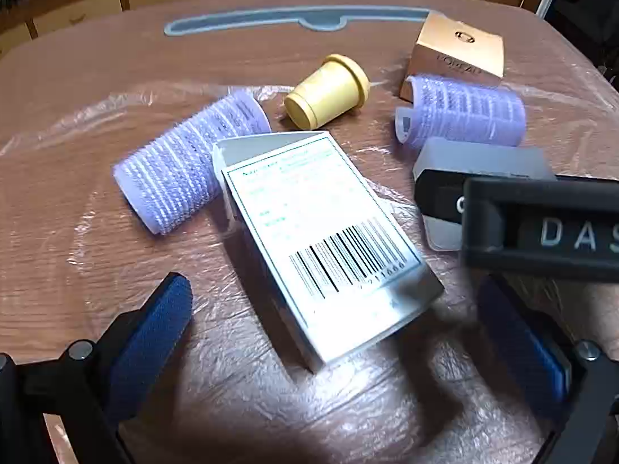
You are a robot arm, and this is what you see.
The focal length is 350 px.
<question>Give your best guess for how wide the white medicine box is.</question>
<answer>I'd say 0.044 m.</answer>
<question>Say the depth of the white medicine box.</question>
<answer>The white medicine box sits about 0.109 m away.</answer>
